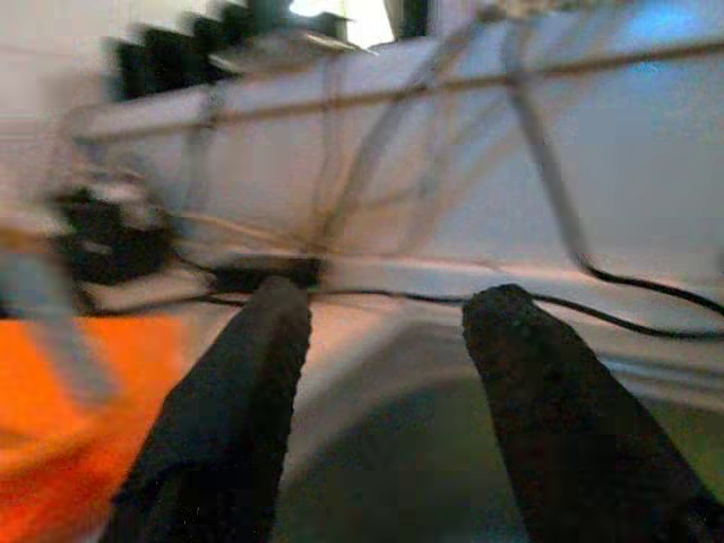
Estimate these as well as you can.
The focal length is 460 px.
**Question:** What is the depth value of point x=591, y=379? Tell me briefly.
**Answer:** The estimated depth of point x=591, y=379 from the camera is 2.8 inches.

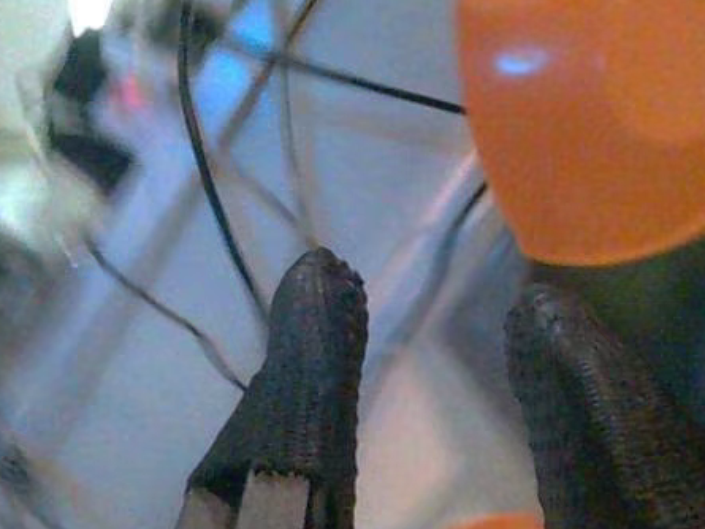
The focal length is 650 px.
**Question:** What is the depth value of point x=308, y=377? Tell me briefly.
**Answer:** The estimated depth of point x=308, y=377 from the camera is 2.9 inches.

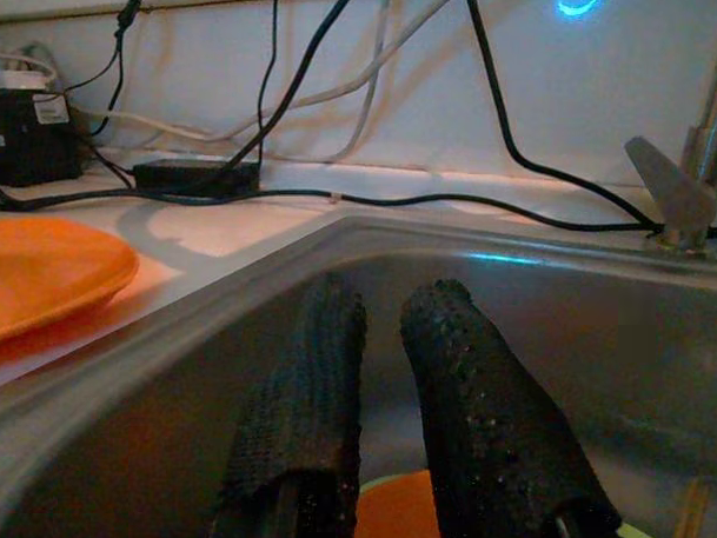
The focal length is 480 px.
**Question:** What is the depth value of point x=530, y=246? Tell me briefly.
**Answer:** The estimated depth of point x=530, y=246 from the camera is 14.4 inches.

